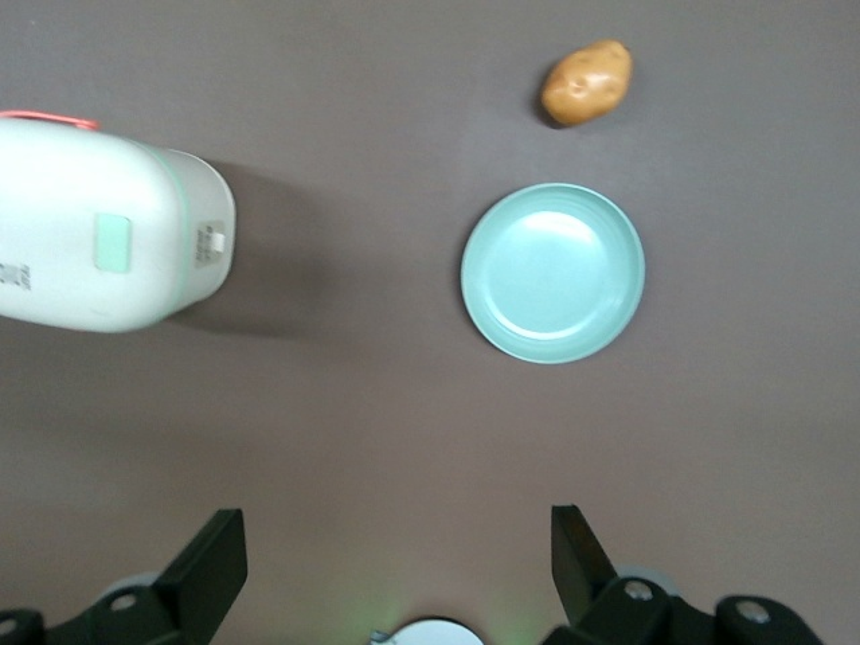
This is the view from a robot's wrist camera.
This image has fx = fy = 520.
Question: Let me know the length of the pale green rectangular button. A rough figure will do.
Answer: From one end to the other, the pale green rectangular button is roughly 4 centimeters.

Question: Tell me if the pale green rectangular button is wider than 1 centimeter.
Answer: Yes

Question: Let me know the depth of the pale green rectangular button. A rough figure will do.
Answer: The pale green rectangular button sits 40 centimeters from the camera.

